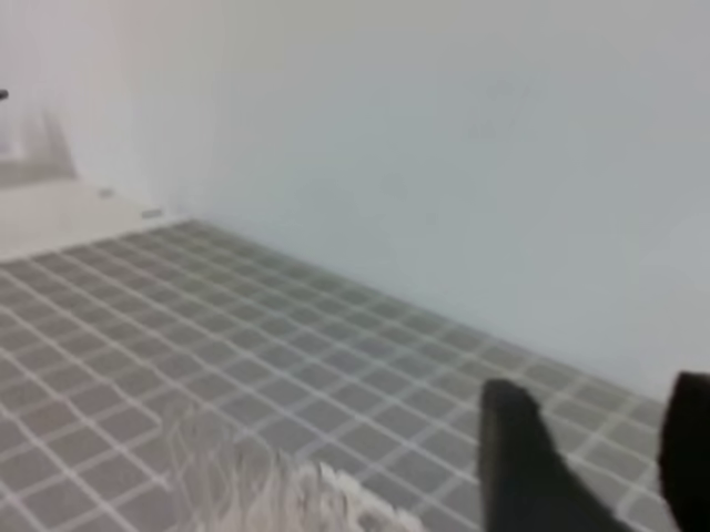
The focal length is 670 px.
Estimate the camera's range to the surface at (506, 159). I need it in centimetres. Return JSON.
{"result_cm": 62.6}
how far is the surface at (396, 202) from the pale wall at pixel (444, 133) in real life
I need it in centimetres. Return JSON.
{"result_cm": 9.7}
